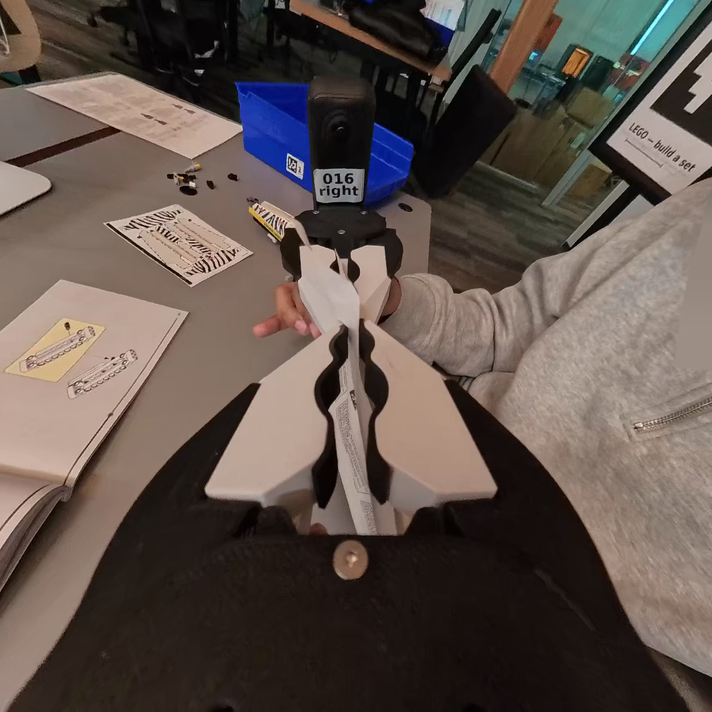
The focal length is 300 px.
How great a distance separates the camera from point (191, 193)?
18.31 inches

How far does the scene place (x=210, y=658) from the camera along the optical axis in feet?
0.13

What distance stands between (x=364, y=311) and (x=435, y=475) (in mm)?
116

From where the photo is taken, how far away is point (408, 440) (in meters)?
0.08

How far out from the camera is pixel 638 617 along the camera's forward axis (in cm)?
20.2

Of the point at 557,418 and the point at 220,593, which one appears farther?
the point at 557,418

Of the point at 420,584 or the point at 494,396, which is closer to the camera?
the point at 420,584

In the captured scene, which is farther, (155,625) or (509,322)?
(509,322)

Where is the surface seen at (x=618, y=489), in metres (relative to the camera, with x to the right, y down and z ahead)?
(0.214, 0.109, 0.243)

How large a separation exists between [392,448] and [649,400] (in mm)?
281

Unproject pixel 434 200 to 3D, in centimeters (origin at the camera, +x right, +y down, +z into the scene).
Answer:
(68.2, -134.3, 258.6)

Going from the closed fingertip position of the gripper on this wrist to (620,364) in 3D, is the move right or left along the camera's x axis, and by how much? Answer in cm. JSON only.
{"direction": "right", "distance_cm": 23.1}

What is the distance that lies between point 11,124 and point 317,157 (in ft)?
1.82

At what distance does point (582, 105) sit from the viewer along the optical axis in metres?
3.82

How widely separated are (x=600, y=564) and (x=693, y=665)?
0.25m

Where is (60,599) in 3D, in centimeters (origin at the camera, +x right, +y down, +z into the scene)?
(-18.1, 14.9, 18.3)

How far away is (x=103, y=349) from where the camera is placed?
280 mm

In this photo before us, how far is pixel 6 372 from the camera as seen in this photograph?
0.24 metres

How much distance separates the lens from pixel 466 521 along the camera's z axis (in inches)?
2.34

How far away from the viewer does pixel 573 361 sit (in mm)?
291

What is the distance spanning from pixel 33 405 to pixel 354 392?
0.27 metres

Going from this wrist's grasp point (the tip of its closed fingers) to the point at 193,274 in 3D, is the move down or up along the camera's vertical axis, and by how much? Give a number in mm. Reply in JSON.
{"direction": "up", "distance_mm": 86}

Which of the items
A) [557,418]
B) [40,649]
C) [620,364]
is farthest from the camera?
[557,418]

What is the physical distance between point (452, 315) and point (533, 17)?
2.81 m

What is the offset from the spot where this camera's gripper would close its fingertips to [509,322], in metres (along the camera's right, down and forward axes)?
(0.205, -0.030, 0.246)

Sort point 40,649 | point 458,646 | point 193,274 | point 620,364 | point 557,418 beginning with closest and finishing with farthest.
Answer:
point 458,646, point 40,649, point 620,364, point 557,418, point 193,274

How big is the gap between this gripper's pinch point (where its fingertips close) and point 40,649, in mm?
255
